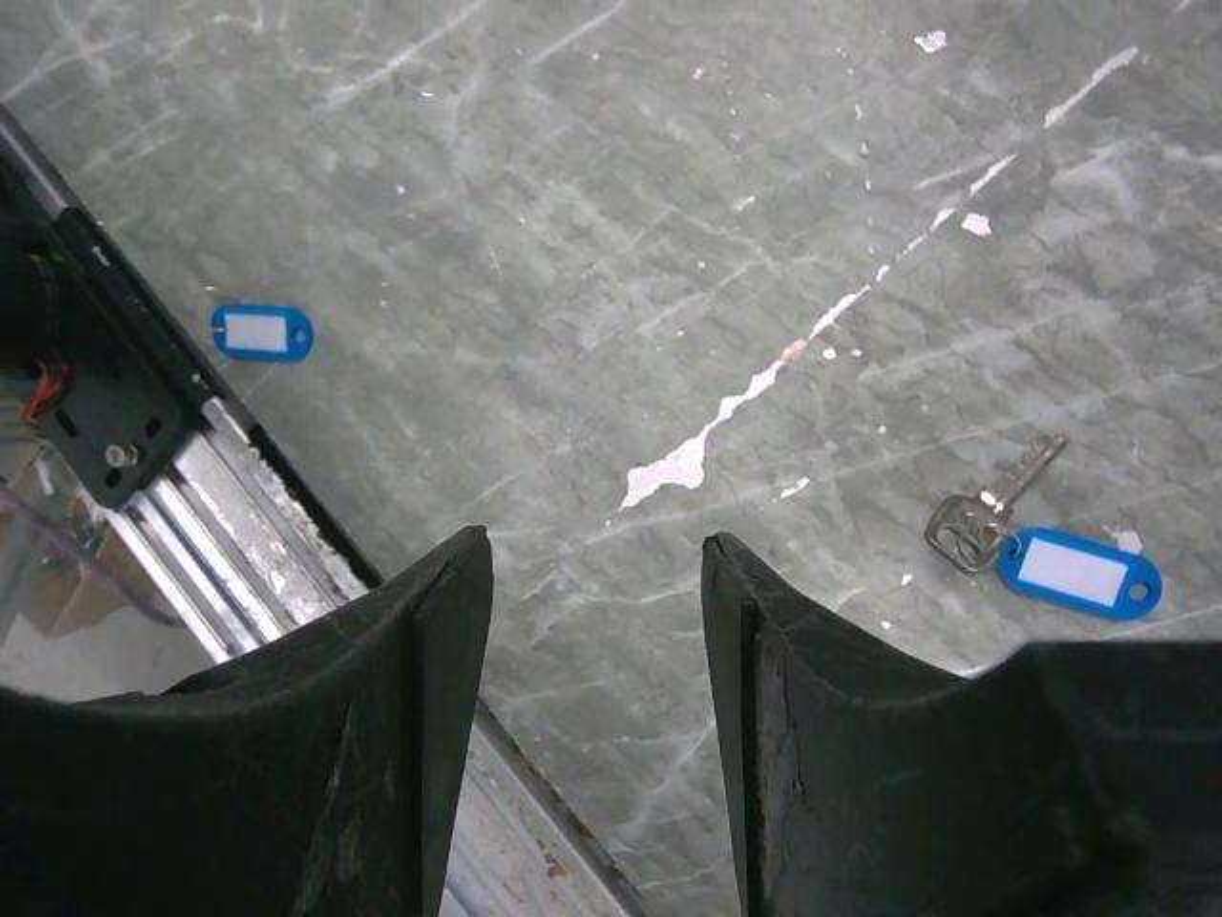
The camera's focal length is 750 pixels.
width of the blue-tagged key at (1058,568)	2.2 cm
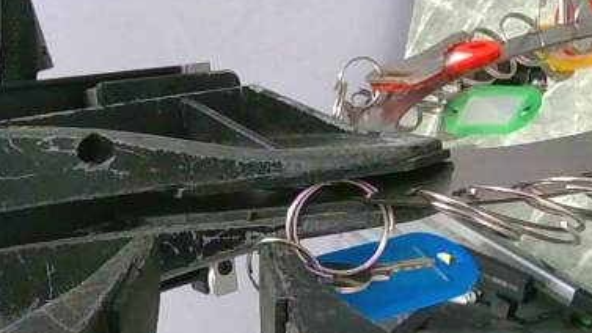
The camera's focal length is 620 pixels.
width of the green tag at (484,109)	1.7 cm
